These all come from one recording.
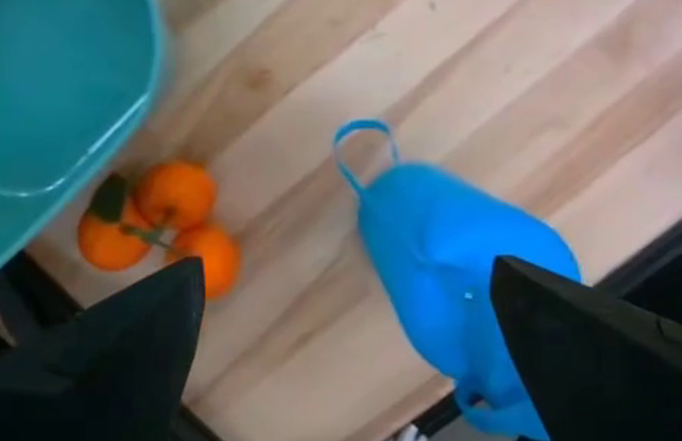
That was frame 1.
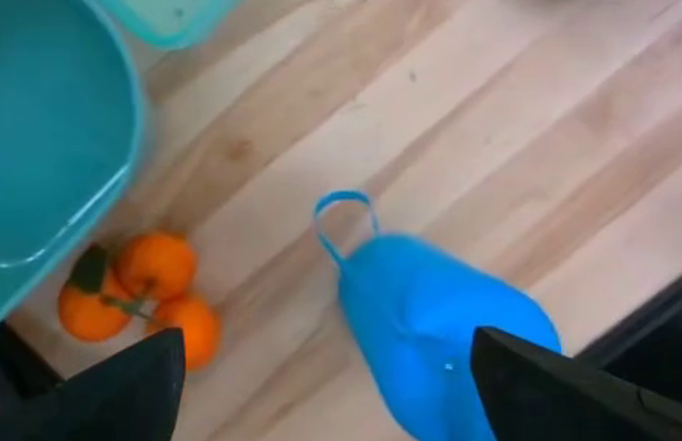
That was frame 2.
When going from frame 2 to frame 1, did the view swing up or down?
down

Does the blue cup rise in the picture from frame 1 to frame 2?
no

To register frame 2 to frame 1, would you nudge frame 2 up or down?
up

